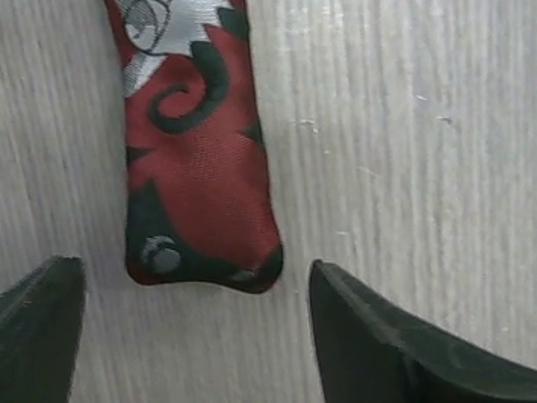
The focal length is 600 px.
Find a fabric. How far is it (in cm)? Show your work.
Pixel: (201, 224)
Endpoints: (122, 69), (249, 54)
Size in pixels = √((249 - 122)² + (69 - 54)²) = 128 px
Actual size ≈ 3.0 cm
Distance = focal length × actual size / size in pixels = 600 × 3.0 / 128 = 14.1 cm
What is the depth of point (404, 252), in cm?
17.5
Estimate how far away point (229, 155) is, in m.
0.129
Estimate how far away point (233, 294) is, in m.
0.175
